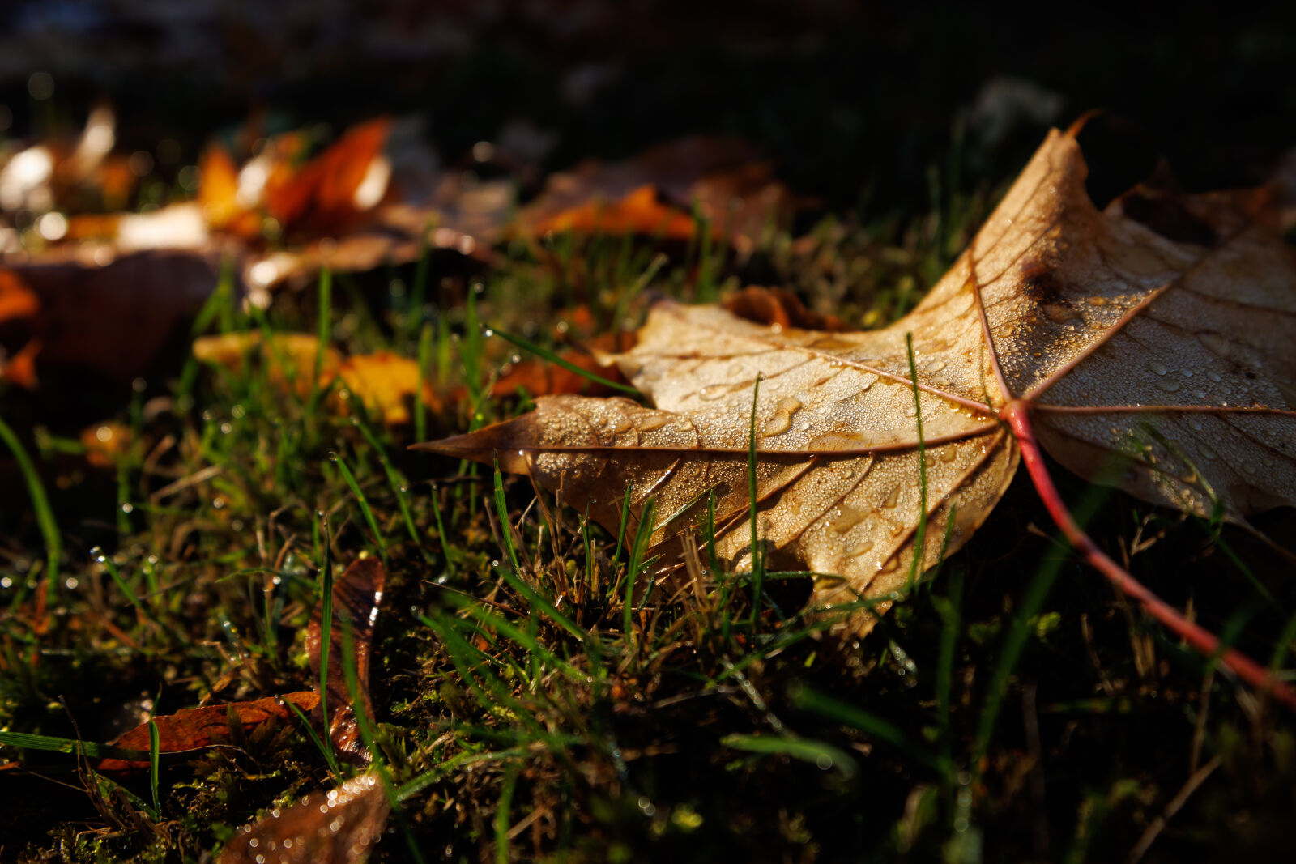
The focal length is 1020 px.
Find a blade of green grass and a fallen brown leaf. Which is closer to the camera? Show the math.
Blade of green grass: pixel (752, 512), depth ≈ 15.1 cm
Fallen brown leaf: pixel (667, 193), depth ≈ 30.0 cm
Depths: 15.1 < 30.0
Answer: blade of green grass
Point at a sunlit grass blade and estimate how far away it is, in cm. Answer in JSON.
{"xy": [327, 630], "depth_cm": 16.1}
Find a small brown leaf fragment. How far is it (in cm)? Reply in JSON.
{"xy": [206, 727], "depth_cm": 16.4}
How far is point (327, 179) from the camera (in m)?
0.319
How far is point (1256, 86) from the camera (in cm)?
31.4
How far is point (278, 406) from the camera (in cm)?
22.5
